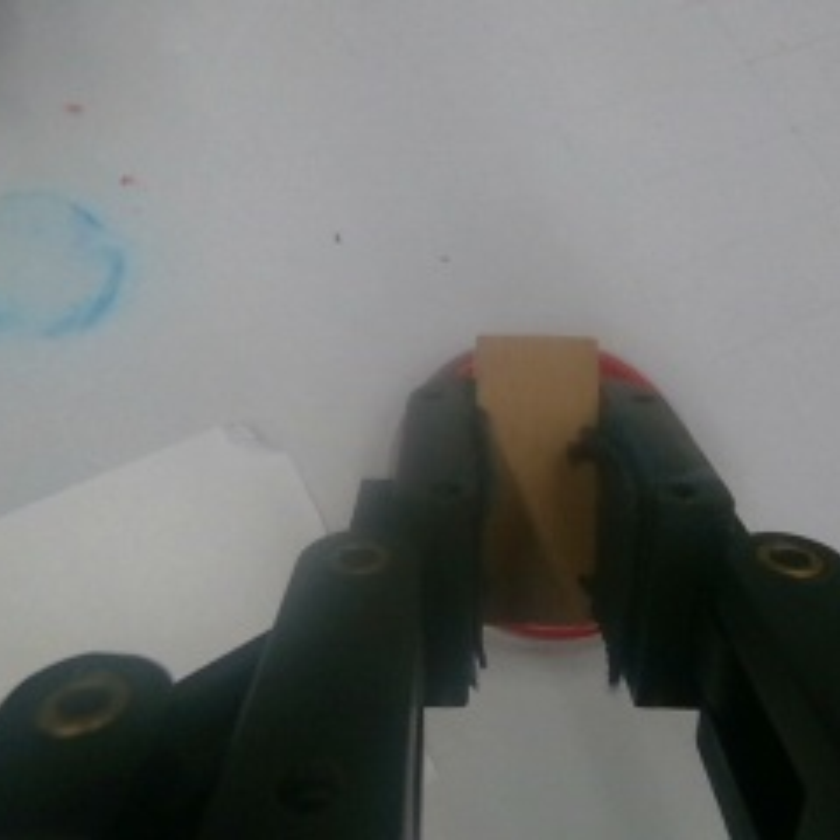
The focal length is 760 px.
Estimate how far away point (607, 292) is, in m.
0.224
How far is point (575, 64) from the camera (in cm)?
25.1
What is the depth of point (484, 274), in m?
0.221
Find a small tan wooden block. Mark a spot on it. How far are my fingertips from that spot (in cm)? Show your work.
Where the fingertips would meet: at (527, 464), depth ≈ 11.2 cm
Small tan wooden block: at (533, 369), depth ≈ 9.5 cm
Forward = object depth - fingertip depth = 9.5 - 11.2 = -1.7 cm
Right of the fingertips ≈ -0.1 cm
Down from the fingertips ≈ -1.3 cm
Straight-line distance = √(forward² + right² + down²) = √((-1.7)² + (-0.1)² + (-1.3)²) = 2.1 cm
